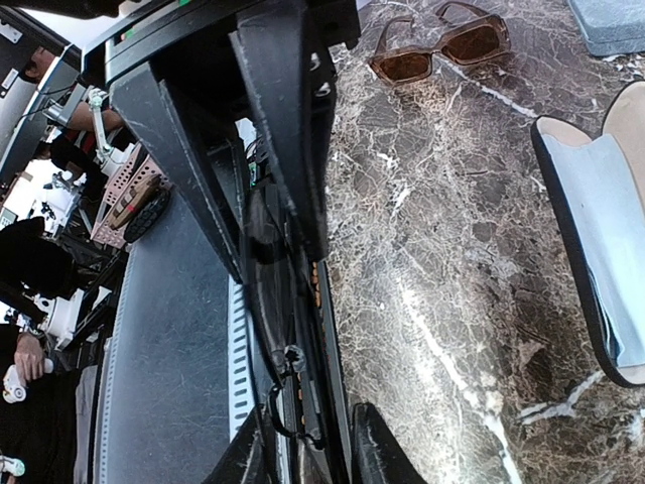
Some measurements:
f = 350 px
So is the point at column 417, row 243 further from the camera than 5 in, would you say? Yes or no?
yes

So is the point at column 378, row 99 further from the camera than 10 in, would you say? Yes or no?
yes

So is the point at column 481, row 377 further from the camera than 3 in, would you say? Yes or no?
yes

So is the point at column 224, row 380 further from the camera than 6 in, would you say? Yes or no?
yes

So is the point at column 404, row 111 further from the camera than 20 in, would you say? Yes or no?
no

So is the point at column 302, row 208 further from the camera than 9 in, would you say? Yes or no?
no

